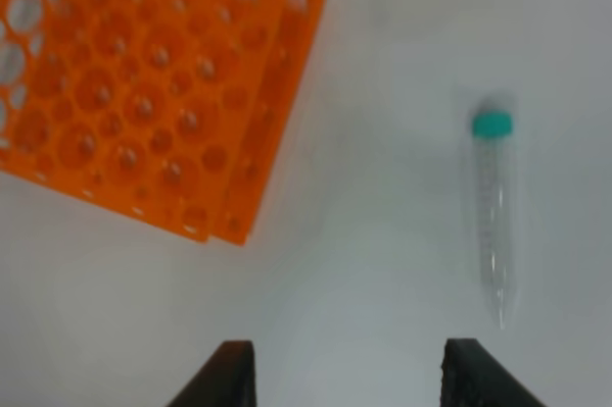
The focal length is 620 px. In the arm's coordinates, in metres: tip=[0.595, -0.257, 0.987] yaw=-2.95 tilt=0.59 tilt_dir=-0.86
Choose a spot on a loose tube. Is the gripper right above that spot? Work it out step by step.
Loose tube: at (496, 224)
Going straight down, the gripper lands at: (455, 323)
Offset right in the picture ≈ 0.024 m
Offset up in the picture ≈ 0.054 m
Picture right, in the arm's axes = (cos(yaw), sin(yaw)) = (cos(-2.95), sin(-2.95)) = (-0.982, -0.190)
Picture up, in the arm's axes = (-sin(yaw), cos(yaw)) = (0.190, -0.982)
Move = offset right × picture right + offset up × picture up = 0.024 × (-0.982, -0.190) + 0.054 × (0.190, -0.982) = (-0.013, -0.058) m
Goal = tip + move = (0.595, -0.257) + (-0.013, -0.058) = (0.582, -0.315) m
Distance to move = √((-0.013)² + (-0.058)²) = 0.059 m
Lined up (within 0.02 m)? 0.059 ≥ 0.02, so no
